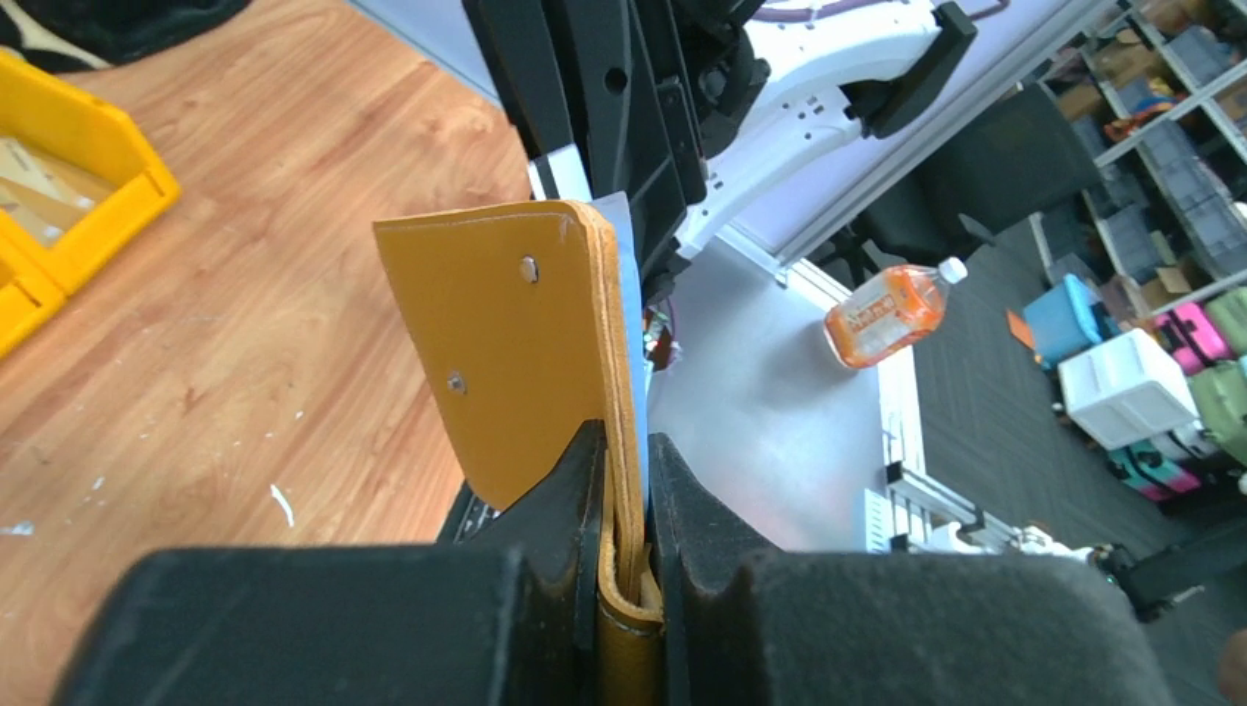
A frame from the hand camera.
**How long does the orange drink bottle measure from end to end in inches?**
7.8 inches

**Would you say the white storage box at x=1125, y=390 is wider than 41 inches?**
No

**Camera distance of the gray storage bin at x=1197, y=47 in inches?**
173.4 inches

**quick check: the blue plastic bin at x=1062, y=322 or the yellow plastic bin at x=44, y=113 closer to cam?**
The yellow plastic bin

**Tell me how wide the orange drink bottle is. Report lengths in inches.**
4.1 inches

